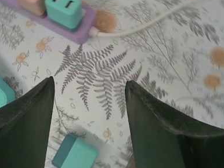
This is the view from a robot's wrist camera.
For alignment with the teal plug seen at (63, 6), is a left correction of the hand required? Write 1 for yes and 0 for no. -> 1
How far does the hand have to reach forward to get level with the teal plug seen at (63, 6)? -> 13.5cm
